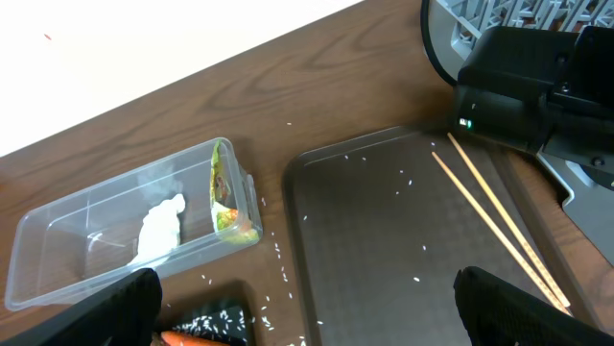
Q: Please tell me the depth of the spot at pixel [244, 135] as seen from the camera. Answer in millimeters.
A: It's roughly 524 mm from the lens.
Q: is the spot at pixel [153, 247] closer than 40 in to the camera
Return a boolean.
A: True
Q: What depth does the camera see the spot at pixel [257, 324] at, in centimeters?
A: 39.1 cm or so.
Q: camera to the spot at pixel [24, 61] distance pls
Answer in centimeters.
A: Roughly 50.4 cm from the viewpoint.
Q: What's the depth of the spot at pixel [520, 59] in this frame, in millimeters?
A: 173 mm, roughly.
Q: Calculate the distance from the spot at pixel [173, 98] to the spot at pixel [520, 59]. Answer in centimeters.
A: My estimate is 57.9 cm.
